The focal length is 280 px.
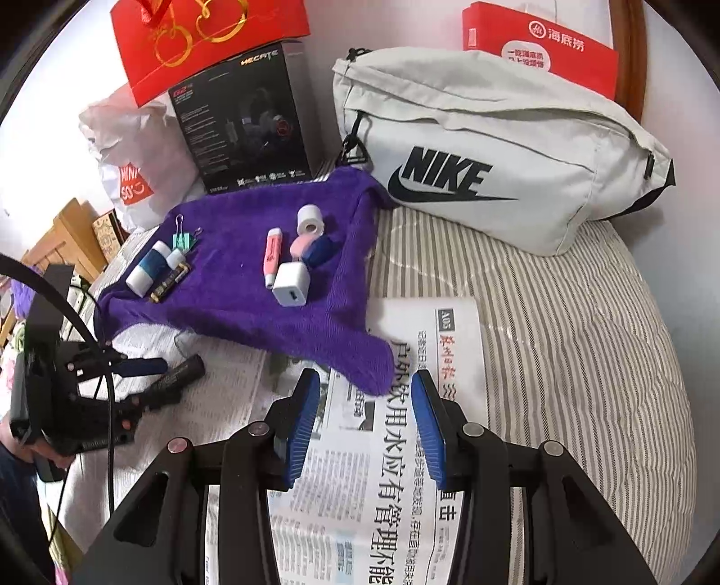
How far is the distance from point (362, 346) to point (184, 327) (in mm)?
185

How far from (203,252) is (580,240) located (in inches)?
19.33

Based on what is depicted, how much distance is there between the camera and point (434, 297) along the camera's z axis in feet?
0.768

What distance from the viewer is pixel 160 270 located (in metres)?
0.300

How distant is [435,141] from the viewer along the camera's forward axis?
0.228 m

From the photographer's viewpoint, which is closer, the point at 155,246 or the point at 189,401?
the point at 189,401

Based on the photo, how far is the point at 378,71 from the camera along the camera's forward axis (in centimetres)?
21.6

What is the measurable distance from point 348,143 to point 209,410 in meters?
0.302

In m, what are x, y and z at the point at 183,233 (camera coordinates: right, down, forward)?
(-0.259, -0.104, 0.322)

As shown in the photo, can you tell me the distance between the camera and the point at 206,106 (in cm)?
28.6

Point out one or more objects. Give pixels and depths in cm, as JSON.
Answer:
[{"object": "tube", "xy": [182, 372], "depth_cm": 20.5}, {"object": "white tape roll", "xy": [311, 219], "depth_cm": 28.0}, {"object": "white charger cube", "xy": [291, 285], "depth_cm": 22.4}, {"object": "black box", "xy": [243, 121], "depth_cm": 31.5}, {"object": "green binder clip", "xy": [184, 240], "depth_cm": 32.3}, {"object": "pale Nike bag", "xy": [495, 149], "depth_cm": 20.2}]

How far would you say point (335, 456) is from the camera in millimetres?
166

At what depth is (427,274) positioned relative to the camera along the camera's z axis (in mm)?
257

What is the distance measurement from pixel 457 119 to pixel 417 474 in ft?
0.998

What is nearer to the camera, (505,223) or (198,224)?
(505,223)

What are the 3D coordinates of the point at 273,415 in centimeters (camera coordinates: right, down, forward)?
(-3.1, 3.7, 8.5)

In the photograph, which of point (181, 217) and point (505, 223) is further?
point (181, 217)

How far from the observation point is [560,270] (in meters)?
0.244
